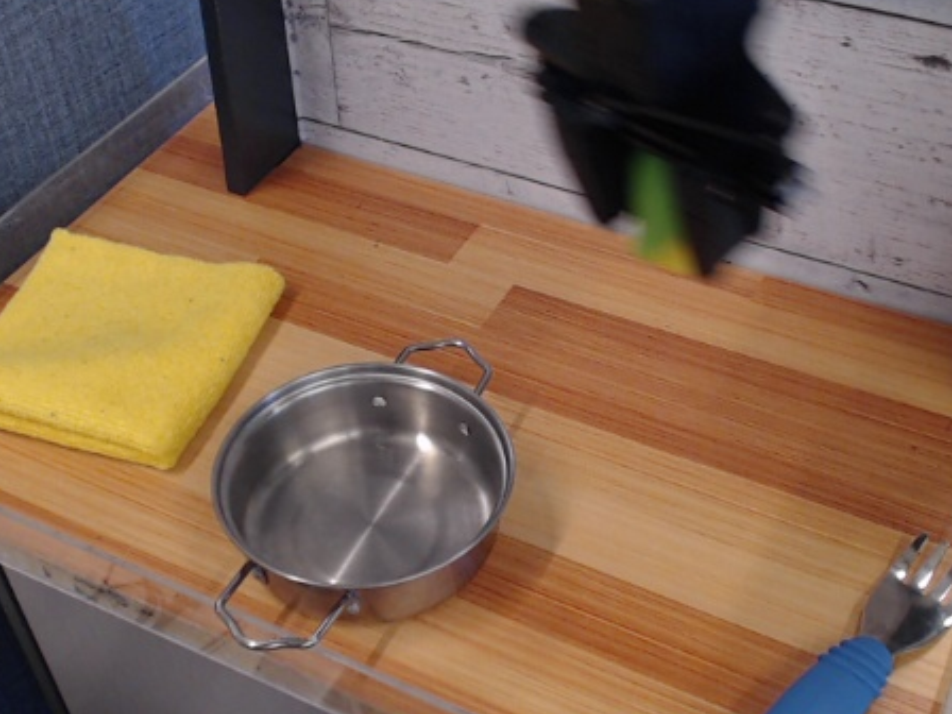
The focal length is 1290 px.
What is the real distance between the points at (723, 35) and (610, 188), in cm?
7.2
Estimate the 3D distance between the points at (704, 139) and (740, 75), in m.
0.022
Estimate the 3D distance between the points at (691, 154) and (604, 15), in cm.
4.9
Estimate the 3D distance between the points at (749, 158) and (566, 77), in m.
0.068
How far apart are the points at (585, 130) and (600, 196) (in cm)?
2.9
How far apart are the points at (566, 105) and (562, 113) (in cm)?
0.4
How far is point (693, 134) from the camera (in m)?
0.381
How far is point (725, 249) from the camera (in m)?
0.395
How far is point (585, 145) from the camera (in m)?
0.407
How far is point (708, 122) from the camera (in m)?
0.357
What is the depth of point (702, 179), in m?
0.368
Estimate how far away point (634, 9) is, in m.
0.340
